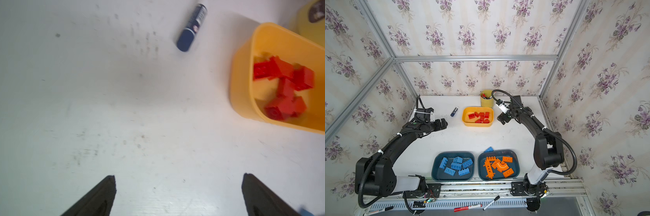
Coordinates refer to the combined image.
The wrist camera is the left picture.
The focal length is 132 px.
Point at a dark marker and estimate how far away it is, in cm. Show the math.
Location: (191, 27)
Endpoints: (180, 50), (203, 4)
Size in pixels = sqrt((203 - 180)^2 + (50 - 4)^2) = 51 px
Actual size: about 8.7 cm
Distance from the camera = focal length * actual size / size in pixels = 132 * 8.7 / 51 = 22.5 cm
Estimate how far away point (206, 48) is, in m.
0.26
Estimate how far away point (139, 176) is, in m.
0.20
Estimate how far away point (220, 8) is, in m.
0.28
